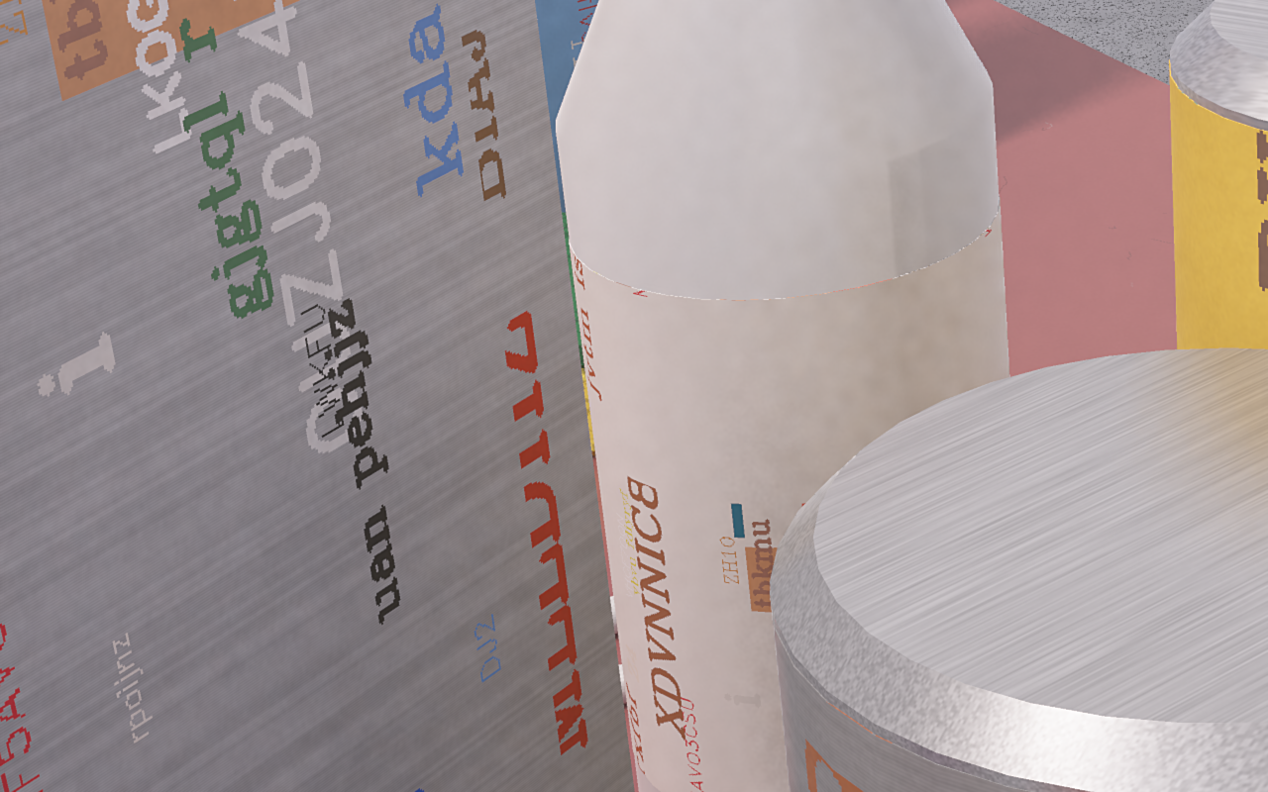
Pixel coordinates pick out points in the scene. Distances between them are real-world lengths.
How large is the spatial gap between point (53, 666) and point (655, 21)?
5.14 inches

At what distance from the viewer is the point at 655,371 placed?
0.343 metres

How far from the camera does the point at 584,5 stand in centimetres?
56.1

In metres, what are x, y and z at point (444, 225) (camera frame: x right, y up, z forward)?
(-0.018, 0.016, 0.260)

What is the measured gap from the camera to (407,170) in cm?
25.5

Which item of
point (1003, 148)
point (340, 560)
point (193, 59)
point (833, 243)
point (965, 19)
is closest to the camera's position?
point (193, 59)

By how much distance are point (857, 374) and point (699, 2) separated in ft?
0.159

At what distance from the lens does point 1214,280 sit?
272mm

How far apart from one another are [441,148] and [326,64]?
18 millimetres

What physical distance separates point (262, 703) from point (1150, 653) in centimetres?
8.3

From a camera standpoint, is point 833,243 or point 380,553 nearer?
point 380,553

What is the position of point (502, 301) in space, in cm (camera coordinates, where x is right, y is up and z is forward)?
(-1.3, 0.9, 26.9)

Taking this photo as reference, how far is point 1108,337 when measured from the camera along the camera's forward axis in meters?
0.531

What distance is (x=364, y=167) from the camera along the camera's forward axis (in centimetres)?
25.0

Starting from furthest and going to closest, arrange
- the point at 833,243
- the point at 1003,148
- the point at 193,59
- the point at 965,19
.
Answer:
the point at 965,19, the point at 1003,148, the point at 833,243, the point at 193,59

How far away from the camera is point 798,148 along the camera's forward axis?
1.069ft

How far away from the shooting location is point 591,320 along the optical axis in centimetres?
35.1

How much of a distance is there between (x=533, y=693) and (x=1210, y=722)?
0.096m

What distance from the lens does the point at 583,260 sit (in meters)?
0.348

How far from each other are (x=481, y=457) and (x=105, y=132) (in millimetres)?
60

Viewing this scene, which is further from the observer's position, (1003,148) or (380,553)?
(1003,148)

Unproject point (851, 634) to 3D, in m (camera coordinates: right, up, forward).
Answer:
(0.017, -0.019, 0.222)
